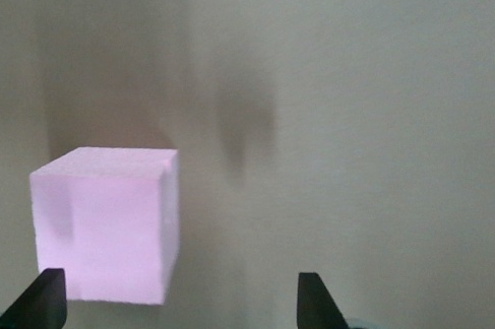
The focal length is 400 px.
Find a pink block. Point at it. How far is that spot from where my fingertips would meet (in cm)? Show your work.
Where the fingertips would meet: at (182, 292), depth ≈ 16.4 cm
Pink block: at (104, 200), depth ≈ 16.5 cm
Ahead = object depth - fingertip depth = 16.5 - 16.4 = 0.1 cm
Right of the fingertips ≈ -3.3 cm
Down from the fingertips ≈ -3.8 cm
Total distance = √(ahead² + right² + down²) = √(0.1² + (-3.3)² + (-3.8)²) = 5.0 cm
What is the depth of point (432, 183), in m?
0.22
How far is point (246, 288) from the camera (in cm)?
23.6
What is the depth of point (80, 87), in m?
0.22
